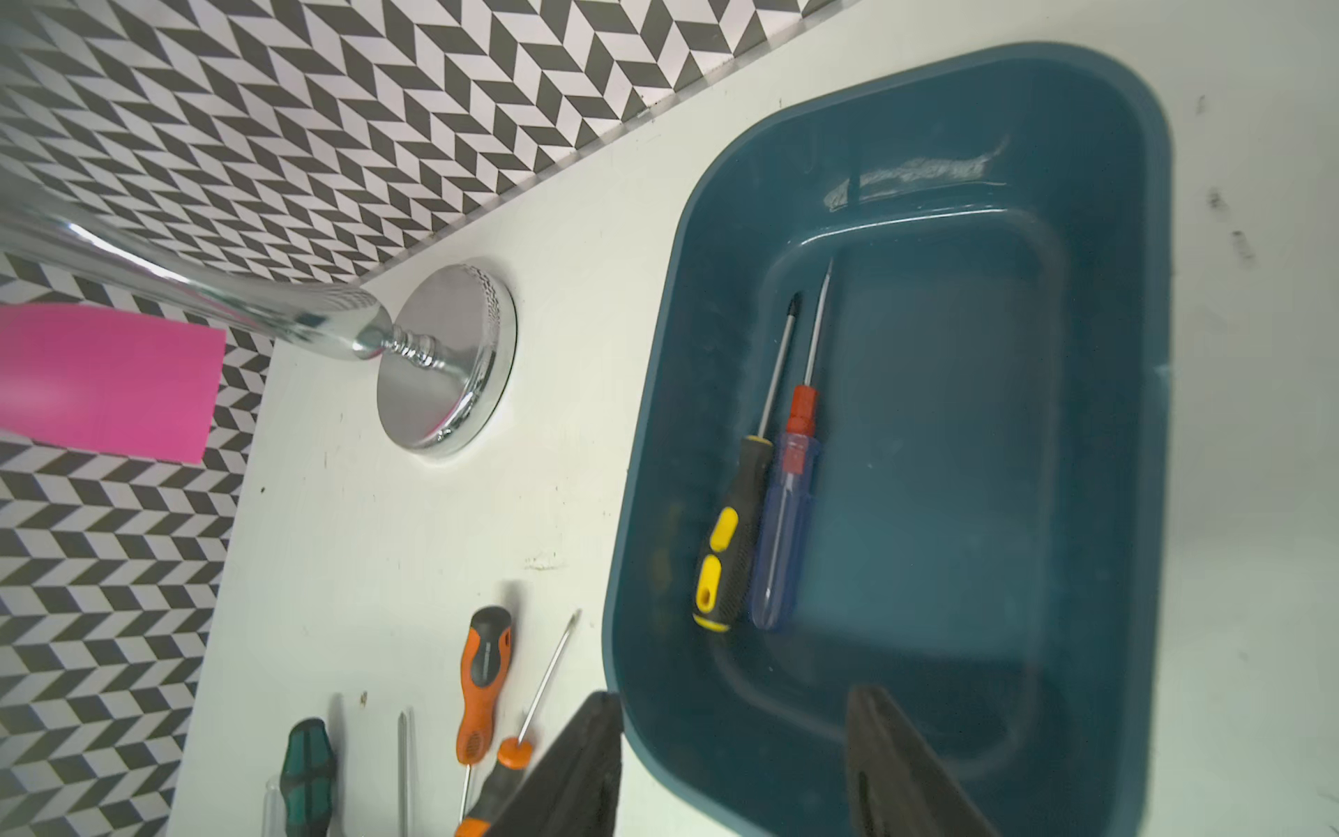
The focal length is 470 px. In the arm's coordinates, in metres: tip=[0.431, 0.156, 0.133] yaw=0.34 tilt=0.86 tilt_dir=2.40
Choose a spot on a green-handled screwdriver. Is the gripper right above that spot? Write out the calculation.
Green-handled screwdriver: at (308, 775)
Going straight down, the gripper lands at: (844, 637)
Offset right in the picture ≈ -0.371 m
Offset up in the picture ≈ -0.106 m
Picture right, in the arm's axes = (cos(yaw), sin(yaw)) = (cos(0.34), sin(0.34)) = (0.943, 0.333)
Picture up, in the arm's axes = (-sin(yaw), cos(yaw)) = (-0.333, 0.943)
Move = offset right · picture right + offset up · picture up = -0.371 · (0.943, 0.333) + (-0.106) · (-0.333, 0.943) = (-0.315, -0.224) m
New position = tip + move = (0.431, 0.156) + (-0.315, -0.224) = (0.116, -0.068) m
Distance to move = √((-0.315)² + (-0.224)²) = 0.387 m
Lined up (within 0.02 m)? 0.387 ≥ 0.02, so no
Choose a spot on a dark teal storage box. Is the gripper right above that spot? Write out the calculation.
Dark teal storage box: at (978, 347)
Going straight down, the gripper lands at: (844, 637)
Offset right in the picture ≈ 0.063 m
Offset up in the picture ≈ 0.108 m
Picture right, in the arm's axes = (cos(yaw), sin(yaw)) = (cos(0.34), sin(0.34)) = (0.943, 0.333)
Picture up, in the arm's axes = (-sin(yaw), cos(yaw)) = (-0.333, 0.943)
Move = offset right · picture right + offset up · picture up = 0.063 · (0.943, 0.333) + 0.108 · (-0.333, 0.943) = (0.023, 0.123) m
New position = tip + move = (0.431, 0.156) + (0.023, 0.123) = (0.454, 0.279) m
Distance to move = √(0.023² + 0.123²) = 0.125 m
Lined up (within 0.02 m)? 0.125 ≥ 0.02, so no
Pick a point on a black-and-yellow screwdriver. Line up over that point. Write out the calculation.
Black-and-yellow screwdriver: at (730, 535)
Going straight down, the gripper lands at: (844, 637)
Offset right in the picture ≈ -0.041 m
Offset up in the picture ≈ 0.038 m
Picture right, in the arm's axes = (cos(yaw), sin(yaw)) = (cos(0.34), sin(0.34)) = (0.943, 0.333)
Picture up, in the arm's axes = (-sin(yaw), cos(yaw)) = (-0.333, 0.943)
Move = offset right · picture right + offset up · picture up = -0.041 · (0.943, 0.333) + 0.038 · (-0.333, 0.943) = (-0.051, 0.022) m
New position = tip + move = (0.431, 0.156) + (-0.051, 0.022) = (0.380, 0.178) m
Distance to move = √((-0.051)² + 0.022²) = 0.056 m
Lined up already (within 0.02 m)? 0.056 ≥ 0.02, so no
